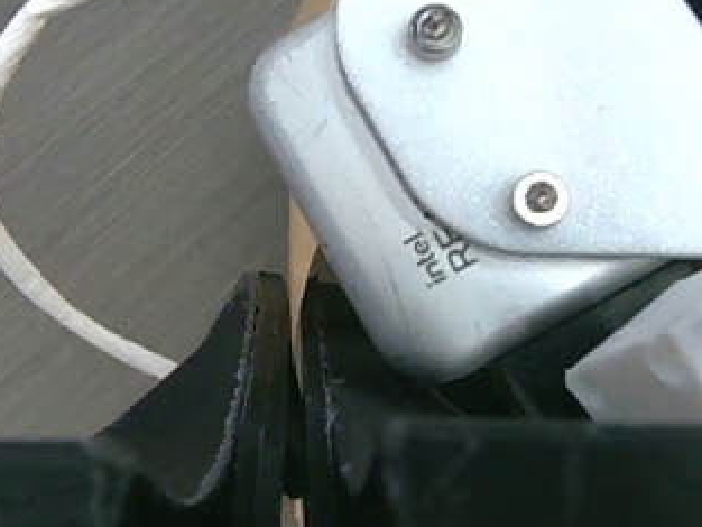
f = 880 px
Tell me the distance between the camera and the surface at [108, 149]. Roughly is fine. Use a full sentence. Seen from the camera, the surface at [108, 149] lies at a depth of 43 centimeters.
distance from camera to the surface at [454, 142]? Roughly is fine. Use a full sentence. In camera coordinates, the surface at [454, 142] has a depth of 8 centimeters.
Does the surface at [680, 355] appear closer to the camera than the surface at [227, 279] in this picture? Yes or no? Yes.
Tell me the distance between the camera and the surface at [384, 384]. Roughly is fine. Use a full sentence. In this image, the depth of the surface at [384, 384] is roughly 10 centimeters.
